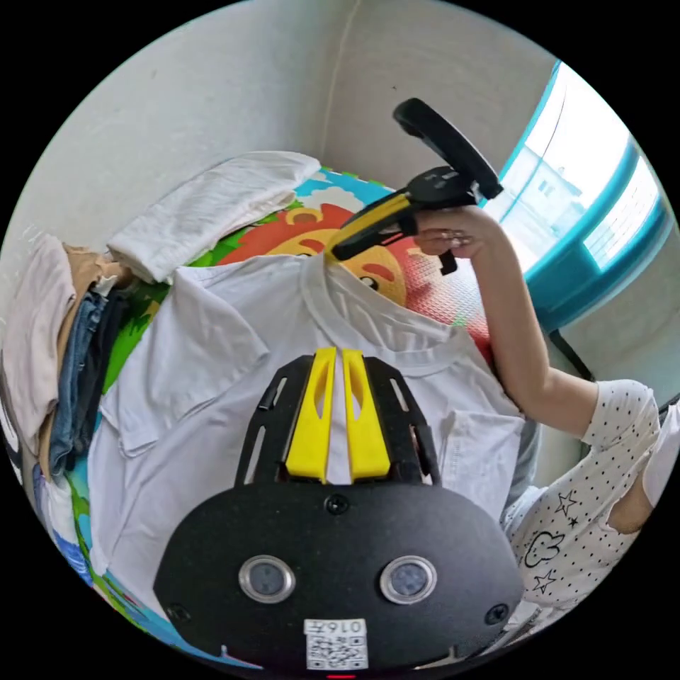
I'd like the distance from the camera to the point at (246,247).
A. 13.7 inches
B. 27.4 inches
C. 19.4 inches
A. 13.7 inches
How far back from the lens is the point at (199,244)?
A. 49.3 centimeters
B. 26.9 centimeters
B. 26.9 centimeters
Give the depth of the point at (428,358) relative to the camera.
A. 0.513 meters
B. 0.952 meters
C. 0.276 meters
C. 0.276 meters
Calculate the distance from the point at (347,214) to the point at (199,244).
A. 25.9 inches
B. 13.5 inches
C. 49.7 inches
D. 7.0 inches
B. 13.5 inches
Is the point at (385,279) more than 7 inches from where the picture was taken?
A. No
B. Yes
B. Yes
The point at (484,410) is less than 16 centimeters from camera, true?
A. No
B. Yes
A. No
